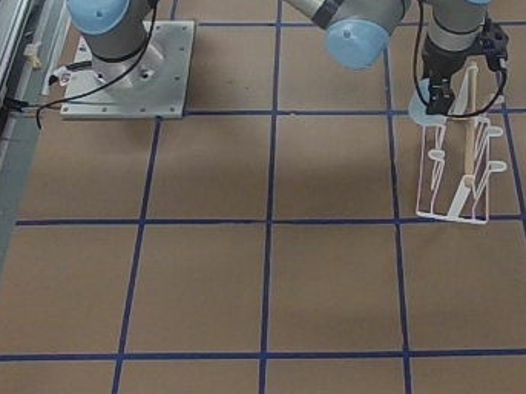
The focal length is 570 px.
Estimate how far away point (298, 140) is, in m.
1.147
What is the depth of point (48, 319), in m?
0.977
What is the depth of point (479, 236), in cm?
104.3
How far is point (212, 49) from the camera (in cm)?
126.1
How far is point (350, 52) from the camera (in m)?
0.744
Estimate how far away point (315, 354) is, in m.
0.944
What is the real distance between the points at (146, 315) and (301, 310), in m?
0.268
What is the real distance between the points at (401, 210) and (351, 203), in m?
0.094
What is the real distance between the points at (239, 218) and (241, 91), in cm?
29.1
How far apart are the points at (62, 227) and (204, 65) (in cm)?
44.0
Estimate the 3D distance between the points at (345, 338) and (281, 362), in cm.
11.4
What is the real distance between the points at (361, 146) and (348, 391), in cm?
45.5
